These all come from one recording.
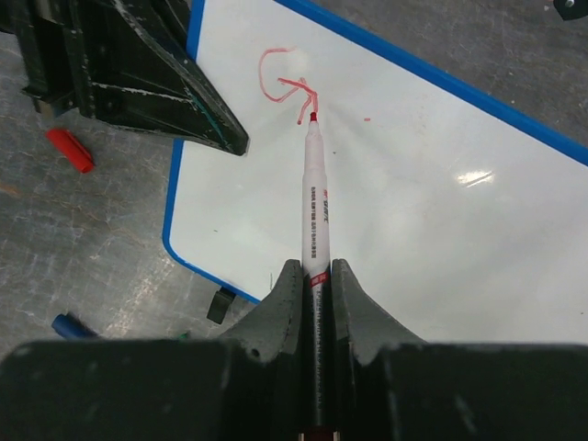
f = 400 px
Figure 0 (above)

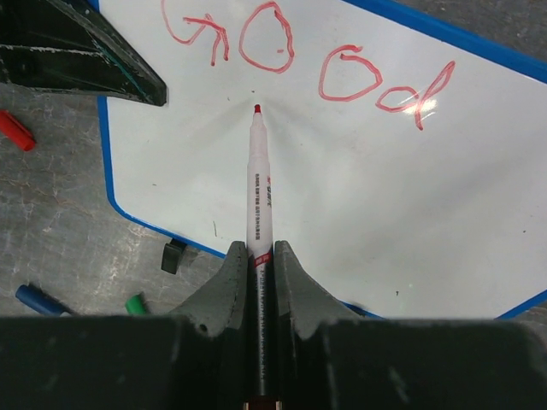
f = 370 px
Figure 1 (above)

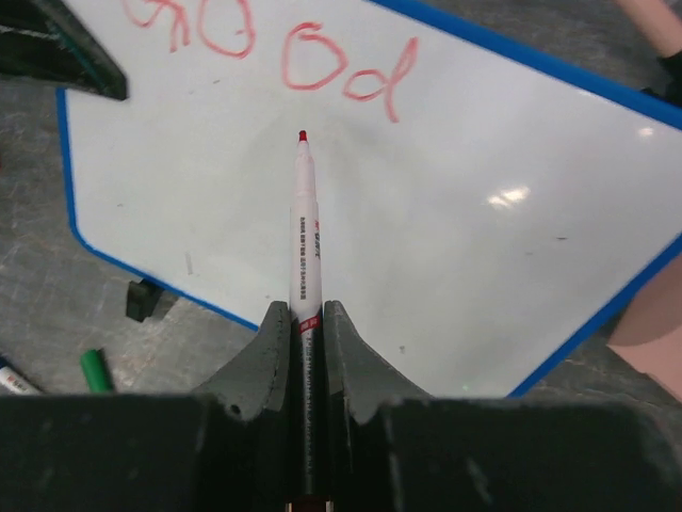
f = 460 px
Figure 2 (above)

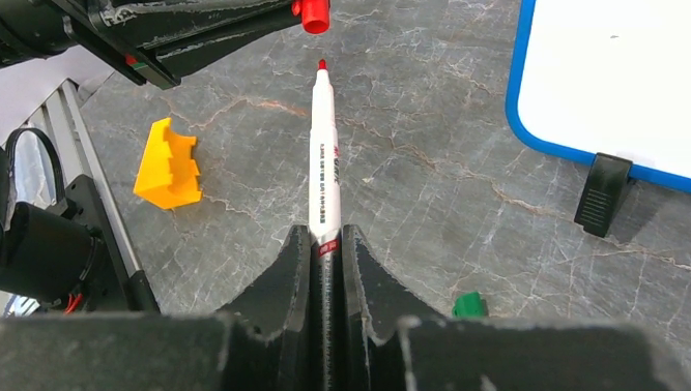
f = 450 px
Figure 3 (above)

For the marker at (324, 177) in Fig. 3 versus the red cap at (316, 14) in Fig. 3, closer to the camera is the marker.
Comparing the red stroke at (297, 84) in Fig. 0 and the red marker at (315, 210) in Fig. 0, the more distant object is the red stroke.
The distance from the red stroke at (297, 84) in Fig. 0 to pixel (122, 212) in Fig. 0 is 209 millimeters.
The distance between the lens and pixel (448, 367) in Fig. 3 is 32 millimeters.
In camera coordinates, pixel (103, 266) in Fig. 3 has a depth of 335 millimeters.
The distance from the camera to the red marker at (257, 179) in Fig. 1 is 153 millimeters.
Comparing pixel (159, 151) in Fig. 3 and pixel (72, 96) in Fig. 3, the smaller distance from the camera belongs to pixel (159, 151) in Fig. 3.
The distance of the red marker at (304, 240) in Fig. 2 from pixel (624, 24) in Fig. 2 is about 364 millimeters.
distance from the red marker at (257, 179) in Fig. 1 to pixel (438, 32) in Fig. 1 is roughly 94 millimeters
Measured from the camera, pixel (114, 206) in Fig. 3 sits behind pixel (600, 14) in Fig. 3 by 208 millimeters.
